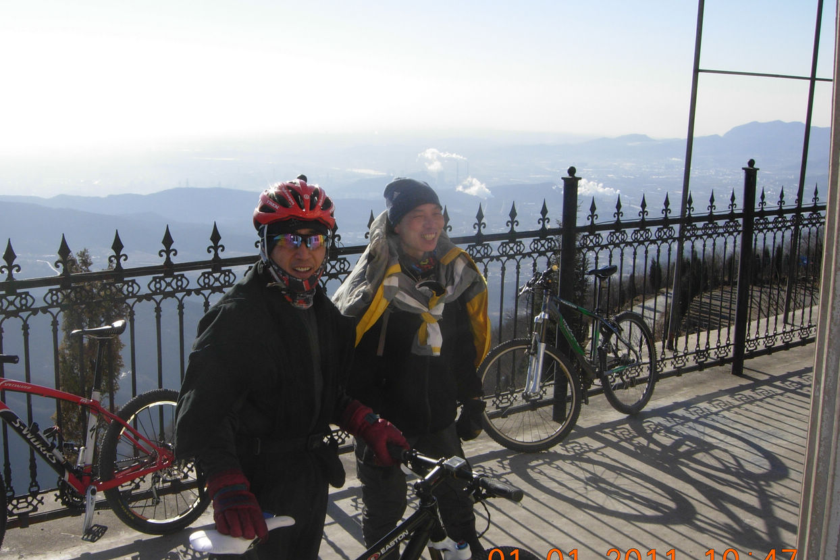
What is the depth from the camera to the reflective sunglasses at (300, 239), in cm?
286.0
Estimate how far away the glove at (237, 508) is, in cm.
263.0
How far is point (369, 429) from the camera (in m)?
3.125
